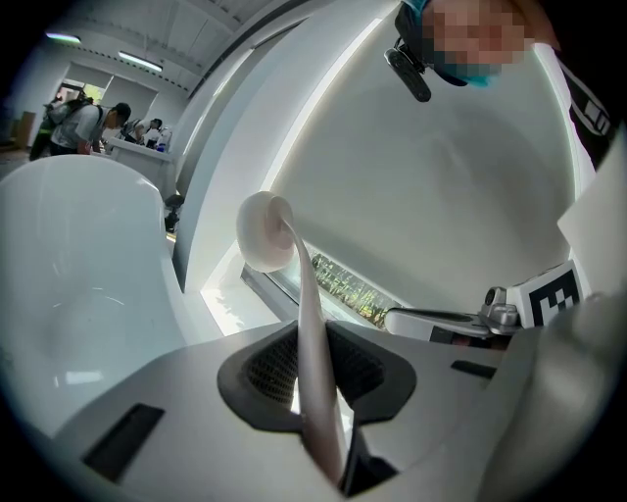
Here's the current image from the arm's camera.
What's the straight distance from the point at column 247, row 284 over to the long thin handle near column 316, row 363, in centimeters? The estimated distance from the long thin handle near column 316, row 363 to the point at column 247, row 284 is 58.9 cm.
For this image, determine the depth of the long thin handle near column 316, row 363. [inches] Looking through the camera, the long thin handle near column 316, row 363 is about 3.1 in away.
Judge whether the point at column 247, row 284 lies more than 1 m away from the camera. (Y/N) N
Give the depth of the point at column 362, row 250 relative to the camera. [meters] Measured from the camera, the point at column 362, row 250 is 0.284 m away.
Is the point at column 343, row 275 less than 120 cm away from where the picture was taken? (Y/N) Y
